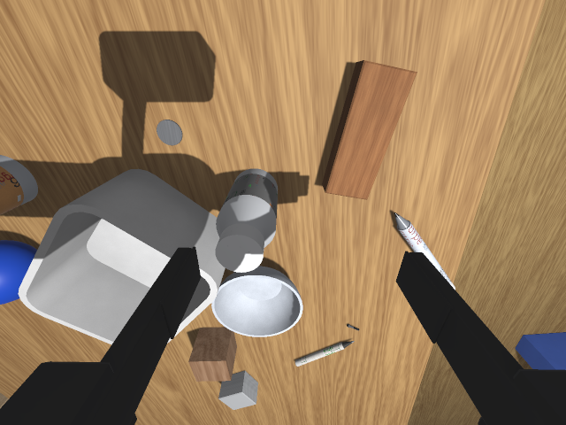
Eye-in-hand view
Compute the lateral displacement of the marker at [417, 243] from the center of the fingertips. Report lengths in inches. Round it.
right by 5
How far left or right should I steer the arm to line up with the pen at [322, 353] in inches? Round it.
right by 2
Want to know: the block at [366, 127] or the bottle at [247, 220], nearer the gripper tips?
bottle
How far left/right, up/down and in/out from the fingertips is the bowl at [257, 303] in inches? Round it.
left by 2, down by 7 and forward by 5
Determine if the end effector, advanced 3 inches along its pointing direction, would still be short of the bin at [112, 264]. Return a boolean.
True
How far forward is the coin, measured from the fingertips along where the gripper points in inches? Round it. Leave out the unit.
5
teleop check: sideways distance from claw to the bin in inches? Round it.
left by 8
Please estimate the fingertips' distance from the cube at [213, 354]. Report lengths in inches. Round it. Leave out the unit.
10
